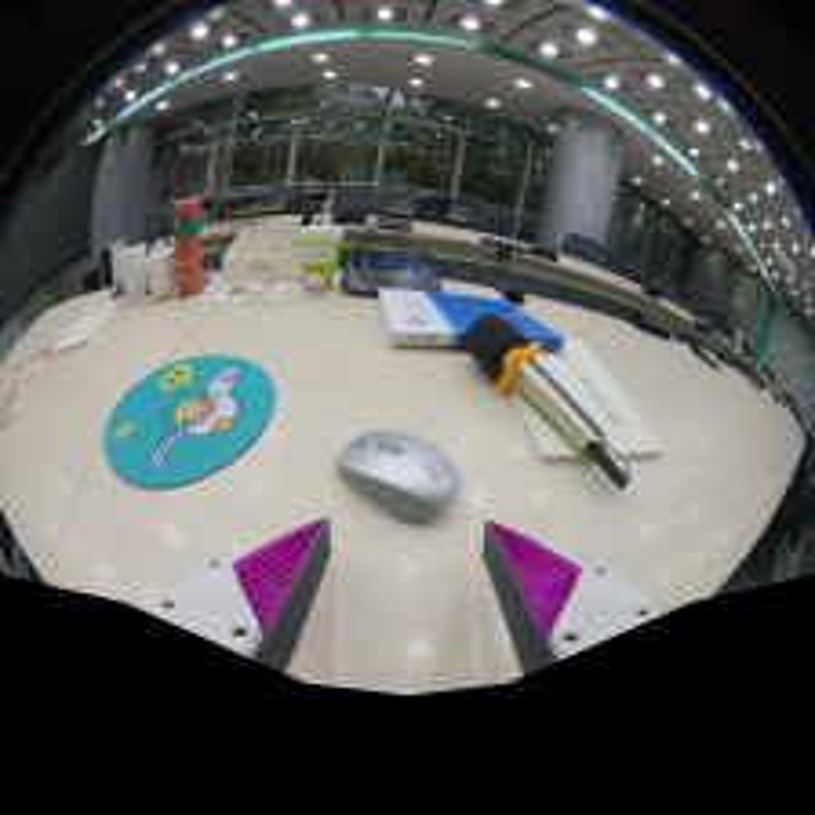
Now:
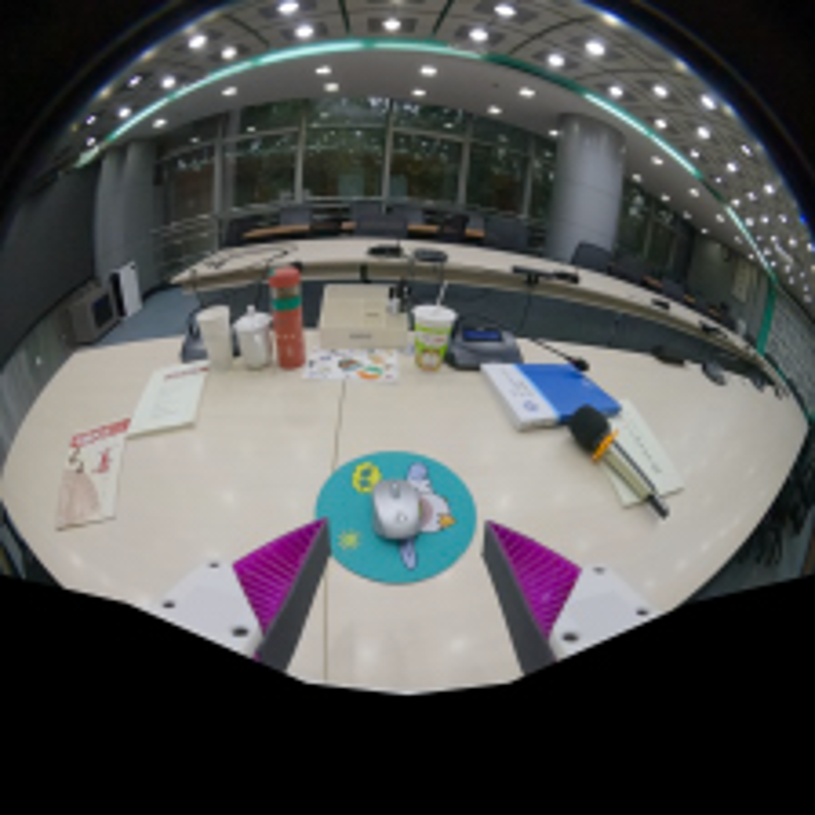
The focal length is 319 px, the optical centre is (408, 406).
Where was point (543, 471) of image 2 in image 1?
[408, 391]
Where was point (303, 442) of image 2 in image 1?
[150, 348]
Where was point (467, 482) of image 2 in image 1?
[282, 389]
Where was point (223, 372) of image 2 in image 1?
[134, 304]
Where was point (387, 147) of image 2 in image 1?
[382, 135]
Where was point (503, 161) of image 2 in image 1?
[505, 160]
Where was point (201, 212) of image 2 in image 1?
[197, 193]
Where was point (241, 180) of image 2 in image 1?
[242, 165]
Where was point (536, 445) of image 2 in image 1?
[414, 365]
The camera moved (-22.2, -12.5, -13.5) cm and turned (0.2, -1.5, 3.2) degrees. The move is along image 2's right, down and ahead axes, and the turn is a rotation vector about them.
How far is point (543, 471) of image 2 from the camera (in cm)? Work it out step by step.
Match in image 1: (408, 391)
Lens distortion: too large to triangulate
Estimated depth ≈ 49.9 cm
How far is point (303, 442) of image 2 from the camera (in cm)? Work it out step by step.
Match in image 1: (150, 348)
Lens distortion: too large to triangulate
Estimated depth ≈ 51.2 cm
